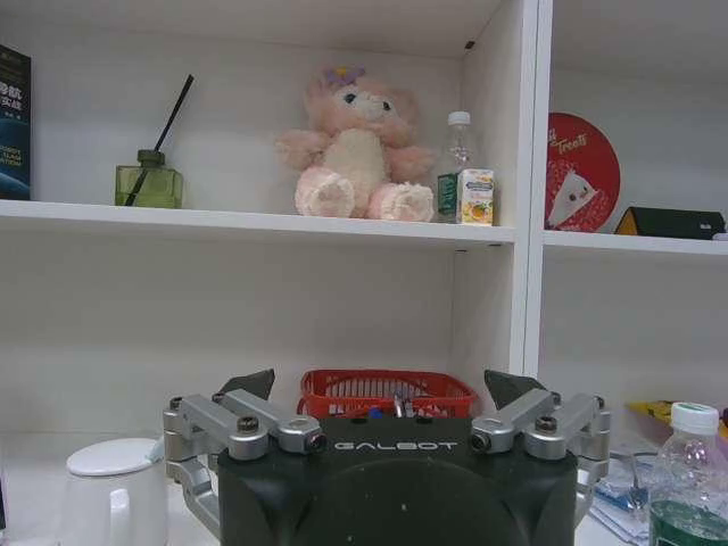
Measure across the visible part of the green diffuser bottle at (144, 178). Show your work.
Actual size: about 9.8 cm
Edge pixels: (116, 177), (182, 180)
Apparent size = sqrt((182 - 116)^2 + (180 - 177)^2) = 66 px
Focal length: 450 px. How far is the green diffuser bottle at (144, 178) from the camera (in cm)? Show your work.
Distance from the camera = focal length * actual size / apparent size = 450 * 9.8 / 66 = 66.8 cm
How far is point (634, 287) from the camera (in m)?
0.81
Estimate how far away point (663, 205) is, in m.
0.81
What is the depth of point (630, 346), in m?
0.81
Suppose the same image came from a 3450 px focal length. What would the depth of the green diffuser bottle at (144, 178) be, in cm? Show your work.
Distance from the camera = focal length * actual size / apparent size = 3450 * 9.8 / 66 = 512.3 cm
